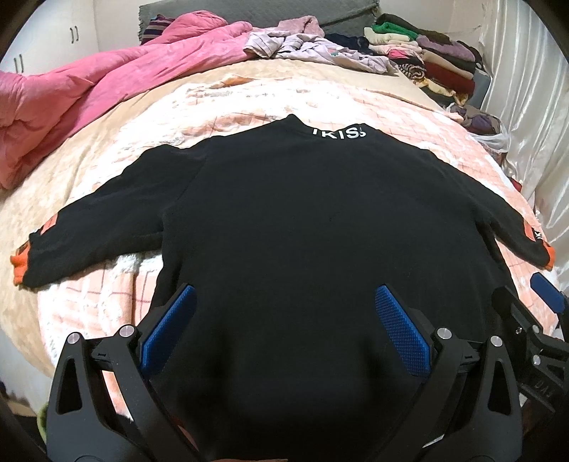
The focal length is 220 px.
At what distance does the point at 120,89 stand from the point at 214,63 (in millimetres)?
373

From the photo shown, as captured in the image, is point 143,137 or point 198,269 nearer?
point 198,269

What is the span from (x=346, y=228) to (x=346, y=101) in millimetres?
373

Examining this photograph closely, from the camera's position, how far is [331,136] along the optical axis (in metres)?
0.302

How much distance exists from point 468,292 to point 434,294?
5.6 centimetres

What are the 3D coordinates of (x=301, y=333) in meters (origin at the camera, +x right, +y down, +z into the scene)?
(0.012, 0.078, 0.147)

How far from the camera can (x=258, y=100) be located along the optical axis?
0.401m

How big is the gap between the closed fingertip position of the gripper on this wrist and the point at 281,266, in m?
0.049

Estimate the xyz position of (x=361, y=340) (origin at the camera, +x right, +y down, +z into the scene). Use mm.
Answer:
(59, 88, 145)

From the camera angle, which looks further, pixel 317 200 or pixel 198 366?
pixel 317 200

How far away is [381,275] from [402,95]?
2.353ft

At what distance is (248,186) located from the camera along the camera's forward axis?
0.737ft

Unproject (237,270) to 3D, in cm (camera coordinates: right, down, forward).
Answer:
(-3.8, 3.5, 17.3)

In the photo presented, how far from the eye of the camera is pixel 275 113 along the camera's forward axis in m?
0.342

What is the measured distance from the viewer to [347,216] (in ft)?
0.686

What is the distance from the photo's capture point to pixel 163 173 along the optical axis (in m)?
0.228

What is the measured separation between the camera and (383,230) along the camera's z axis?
0.203 meters

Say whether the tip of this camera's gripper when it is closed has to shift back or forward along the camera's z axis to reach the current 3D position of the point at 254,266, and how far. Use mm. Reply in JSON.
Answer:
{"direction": "forward", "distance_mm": 46}

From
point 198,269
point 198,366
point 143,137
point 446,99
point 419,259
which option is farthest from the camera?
point 446,99

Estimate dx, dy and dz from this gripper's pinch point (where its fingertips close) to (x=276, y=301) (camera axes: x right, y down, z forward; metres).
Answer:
(-0.006, 0.022, 0.031)

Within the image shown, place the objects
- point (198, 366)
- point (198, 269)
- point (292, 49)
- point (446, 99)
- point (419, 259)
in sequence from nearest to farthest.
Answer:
point (198, 366), point (198, 269), point (419, 259), point (292, 49), point (446, 99)

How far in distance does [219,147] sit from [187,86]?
0.379 m

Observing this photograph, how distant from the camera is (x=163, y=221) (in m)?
0.182

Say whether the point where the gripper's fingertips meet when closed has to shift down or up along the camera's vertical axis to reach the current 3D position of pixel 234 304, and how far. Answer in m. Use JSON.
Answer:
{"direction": "down", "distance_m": 0.024}

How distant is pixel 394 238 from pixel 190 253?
7.55 inches

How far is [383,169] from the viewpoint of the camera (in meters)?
0.264

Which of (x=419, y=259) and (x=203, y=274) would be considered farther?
(x=419, y=259)
